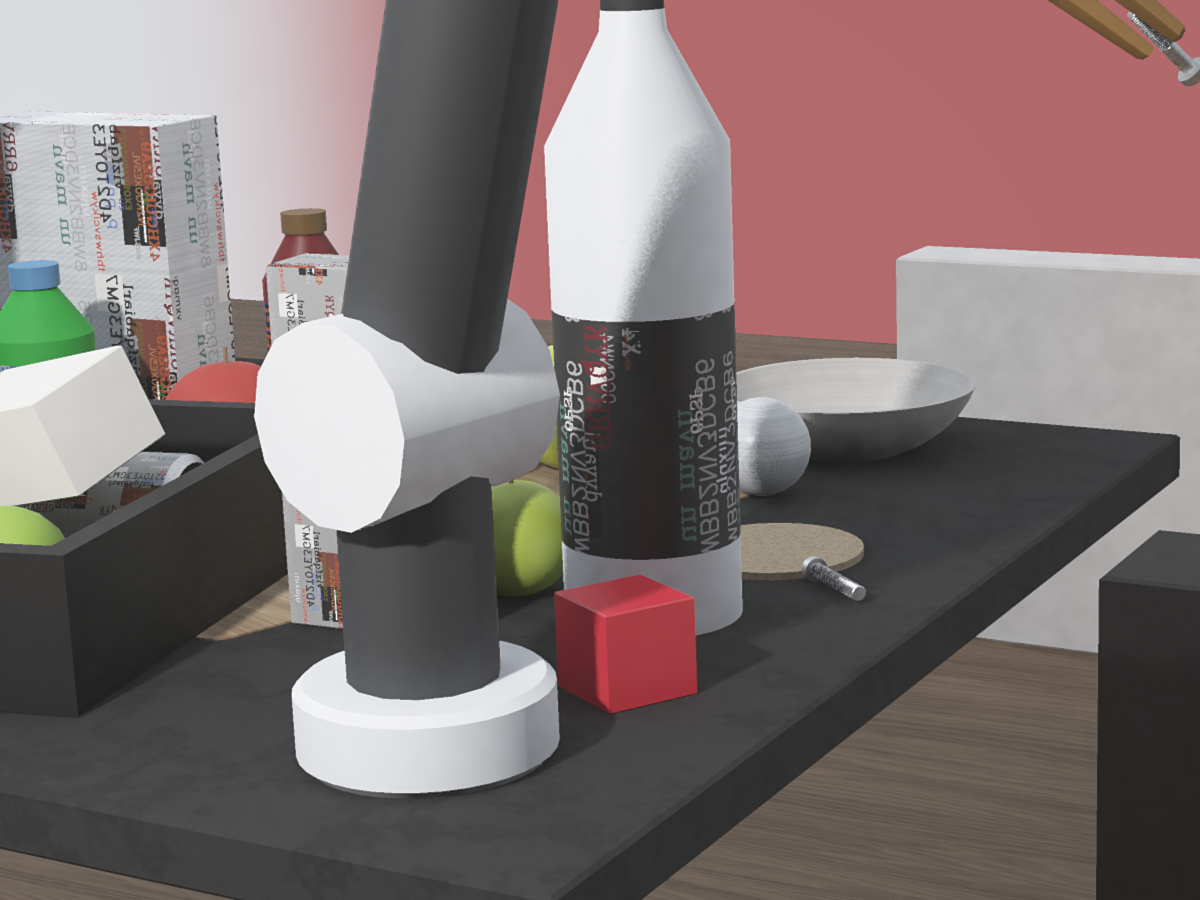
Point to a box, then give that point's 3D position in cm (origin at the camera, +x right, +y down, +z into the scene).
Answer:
(70, 425), at (-25.6, -1.2, 119.8)

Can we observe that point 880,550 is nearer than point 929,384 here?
Yes

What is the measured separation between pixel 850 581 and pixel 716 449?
4.32 inches

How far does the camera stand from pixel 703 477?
1.17m

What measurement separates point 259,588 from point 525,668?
0.921 ft

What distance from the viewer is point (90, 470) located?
1.20 m

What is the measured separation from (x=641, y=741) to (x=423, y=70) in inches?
12.03

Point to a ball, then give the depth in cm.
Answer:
[770,446], 140.0 cm

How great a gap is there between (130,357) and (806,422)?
0.44 metres

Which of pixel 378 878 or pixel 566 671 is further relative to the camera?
pixel 566 671

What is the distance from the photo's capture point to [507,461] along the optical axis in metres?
1.01

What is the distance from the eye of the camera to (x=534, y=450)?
1.02 metres

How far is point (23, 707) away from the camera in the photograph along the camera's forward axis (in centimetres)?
111.3

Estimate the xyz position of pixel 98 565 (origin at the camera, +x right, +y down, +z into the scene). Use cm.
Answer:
(-22.7, 5.2, 111.8)

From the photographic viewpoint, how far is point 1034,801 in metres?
3.22

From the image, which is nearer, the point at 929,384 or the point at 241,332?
the point at 929,384

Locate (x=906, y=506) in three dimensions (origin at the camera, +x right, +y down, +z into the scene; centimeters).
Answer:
(17.4, 3.2, 140.1)

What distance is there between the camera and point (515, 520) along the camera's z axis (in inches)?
48.47

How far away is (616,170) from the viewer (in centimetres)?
113.1
